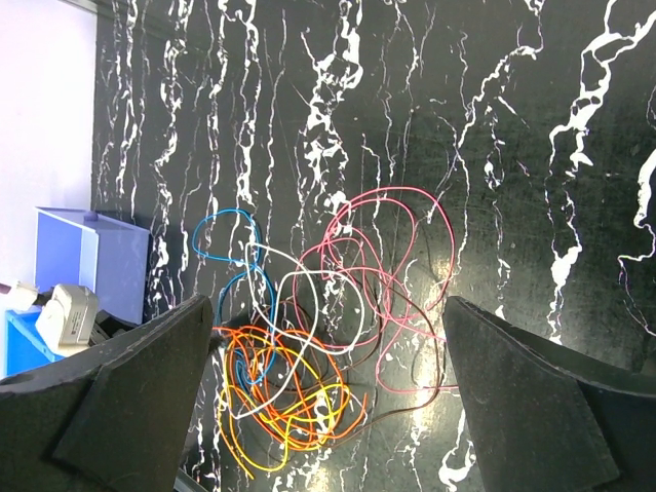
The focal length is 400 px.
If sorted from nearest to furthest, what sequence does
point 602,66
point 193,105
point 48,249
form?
point 602,66 < point 193,105 < point 48,249

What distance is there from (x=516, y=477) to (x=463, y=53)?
0.29 m

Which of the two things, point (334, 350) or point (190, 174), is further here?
point (190, 174)

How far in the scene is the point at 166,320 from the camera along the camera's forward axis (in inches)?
4.48

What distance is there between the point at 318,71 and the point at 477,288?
9.69 inches

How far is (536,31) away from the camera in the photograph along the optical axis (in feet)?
0.88

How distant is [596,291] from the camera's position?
25.0 centimetres

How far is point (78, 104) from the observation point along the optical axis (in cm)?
71.1

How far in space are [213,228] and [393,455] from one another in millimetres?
316

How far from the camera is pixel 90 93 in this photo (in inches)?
28.51

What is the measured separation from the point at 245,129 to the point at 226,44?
0.11m

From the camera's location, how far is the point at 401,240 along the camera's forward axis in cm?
33.3

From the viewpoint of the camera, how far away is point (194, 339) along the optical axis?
0.421ft

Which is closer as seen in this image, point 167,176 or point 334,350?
point 334,350

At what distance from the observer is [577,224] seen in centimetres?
25.6

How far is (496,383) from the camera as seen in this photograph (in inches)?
3.97

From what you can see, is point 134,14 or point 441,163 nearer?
point 441,163

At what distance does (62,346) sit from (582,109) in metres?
0.41

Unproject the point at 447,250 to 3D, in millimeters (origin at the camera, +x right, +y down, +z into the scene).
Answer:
(92, 3, 310)

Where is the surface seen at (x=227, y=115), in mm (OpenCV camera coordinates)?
(-116, -151, 466)

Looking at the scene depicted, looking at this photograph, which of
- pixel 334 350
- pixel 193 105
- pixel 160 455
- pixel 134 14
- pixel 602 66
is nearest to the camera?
pixel 160 455

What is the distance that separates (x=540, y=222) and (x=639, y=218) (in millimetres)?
54

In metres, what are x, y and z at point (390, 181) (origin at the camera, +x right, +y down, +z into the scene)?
(0.053, -0.054, 0.338)
